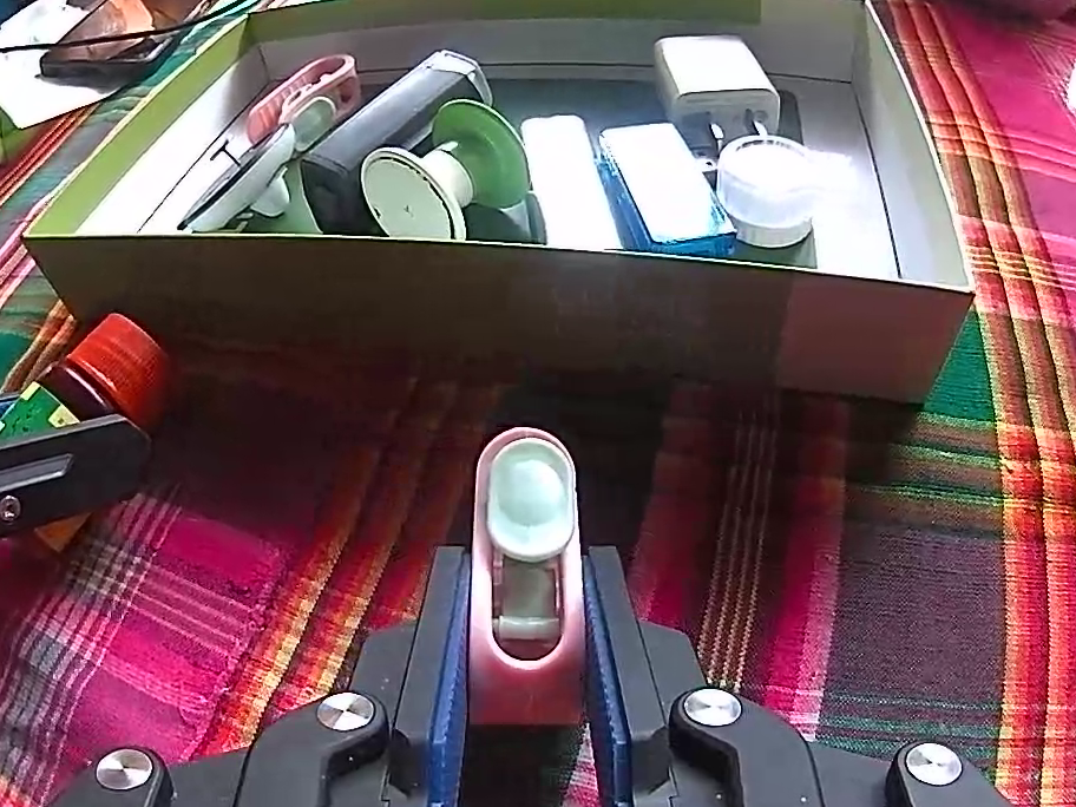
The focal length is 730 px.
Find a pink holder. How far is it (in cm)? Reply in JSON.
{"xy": [511, 690], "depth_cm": 10.4}
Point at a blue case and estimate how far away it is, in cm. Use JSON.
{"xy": [669, 211], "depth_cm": 16.8}
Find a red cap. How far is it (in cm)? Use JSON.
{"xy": [118, 355], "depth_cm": 14.8}
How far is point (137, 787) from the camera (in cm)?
6.2
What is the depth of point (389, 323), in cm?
16.5
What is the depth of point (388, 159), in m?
0.168
